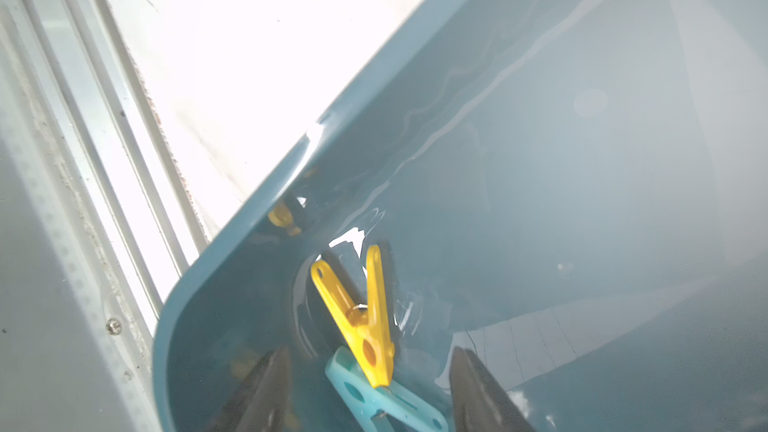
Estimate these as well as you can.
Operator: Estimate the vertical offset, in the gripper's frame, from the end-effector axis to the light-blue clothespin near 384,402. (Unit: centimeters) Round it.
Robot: It's 4 cm down.
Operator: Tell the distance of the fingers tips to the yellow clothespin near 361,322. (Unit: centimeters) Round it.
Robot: It's 4 cm.
